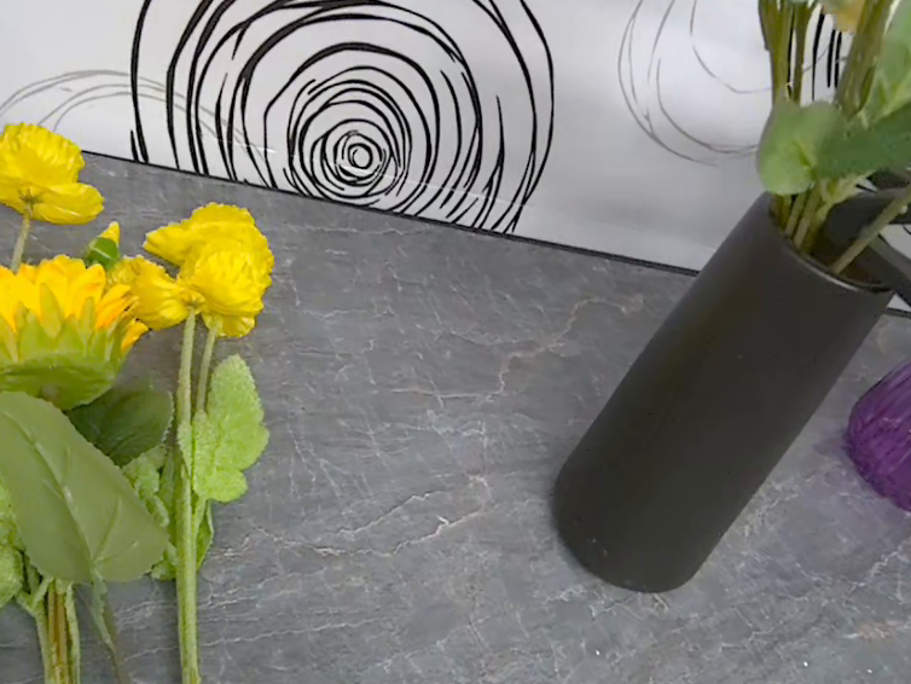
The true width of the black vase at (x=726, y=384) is 8.2 centimeters.
